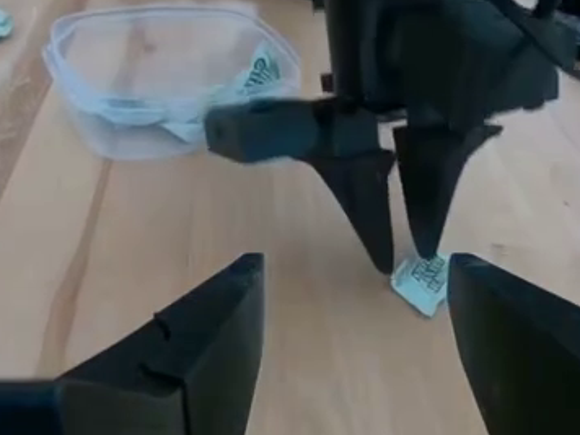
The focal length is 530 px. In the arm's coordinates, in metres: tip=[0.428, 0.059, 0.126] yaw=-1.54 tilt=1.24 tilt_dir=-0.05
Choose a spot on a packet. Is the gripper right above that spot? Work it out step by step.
Packet: at (421, 282)
Going straight down, the gripper lands: below the image
Offset right in the image ≈ 0.086 m
Offset up in the image ≈ 0.117 m
Image right, in the arm's axes = (cos(yaw), sin(yaw)) = (cos(-1.54), sin(-1.54)) = (0.031, -1.000)
Image up, in the arm's axes = (-sin(yaw), cos(yaw)) = (1.000, 0.031)
Move = offset right · image right + offset up · image up = 0.086 · (0.031, -1.000) + 0.117 · (1.000, 0.031) = (0.120, -0.082) m
Goal = tip + move = (0.428, 0.059) + (0.120, -0.082) = (0.548, -0.023) m
Length of the move = √(0.120² + (-0.082)²) = 0.145 m
Lined up (within 0.02 m)? 0.145 ≥ 0.02, so no
